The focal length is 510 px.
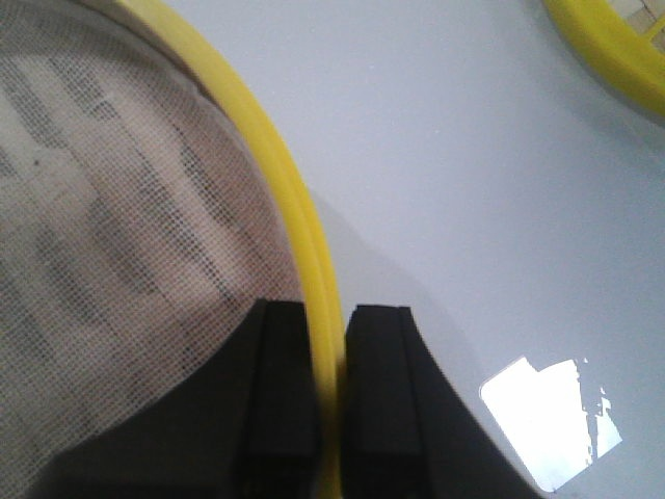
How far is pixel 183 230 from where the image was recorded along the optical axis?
16.0 centimetres

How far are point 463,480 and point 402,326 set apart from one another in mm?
42

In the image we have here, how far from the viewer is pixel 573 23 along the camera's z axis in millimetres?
249

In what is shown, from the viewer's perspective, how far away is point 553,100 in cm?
25.2

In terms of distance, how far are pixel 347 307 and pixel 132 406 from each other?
10.3 centimetres

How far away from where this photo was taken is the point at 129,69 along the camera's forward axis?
163 mm

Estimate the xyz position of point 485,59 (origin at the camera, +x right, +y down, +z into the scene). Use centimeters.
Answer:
(7.6, -8.3, 25.6)

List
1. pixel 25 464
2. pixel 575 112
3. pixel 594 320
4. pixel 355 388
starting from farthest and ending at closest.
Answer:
1. pixel 575 112
2. pixel 594 320
3. pixel 25 464
4. pixel 355 388

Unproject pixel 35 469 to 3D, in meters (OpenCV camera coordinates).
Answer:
(-0.087, 0.071, 0.151)

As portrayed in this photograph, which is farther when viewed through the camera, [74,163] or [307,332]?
[74,163]

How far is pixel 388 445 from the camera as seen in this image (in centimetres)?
7.3

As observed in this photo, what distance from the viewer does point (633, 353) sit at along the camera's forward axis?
0.747ft

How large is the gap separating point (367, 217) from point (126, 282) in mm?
115

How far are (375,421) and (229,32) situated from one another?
0.744 feet

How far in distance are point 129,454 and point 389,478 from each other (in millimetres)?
35

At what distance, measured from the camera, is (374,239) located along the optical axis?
237mm

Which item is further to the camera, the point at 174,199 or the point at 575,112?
the point at 575,112

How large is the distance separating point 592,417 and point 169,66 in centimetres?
21.9

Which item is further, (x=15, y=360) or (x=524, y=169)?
(x=524, y=169)

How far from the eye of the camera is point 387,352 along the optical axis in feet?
0.318

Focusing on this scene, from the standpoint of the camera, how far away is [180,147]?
164mm

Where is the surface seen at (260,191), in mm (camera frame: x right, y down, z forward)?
(-23, -11, 159)

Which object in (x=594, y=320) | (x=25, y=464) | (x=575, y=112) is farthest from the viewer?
(x=575, y=112)
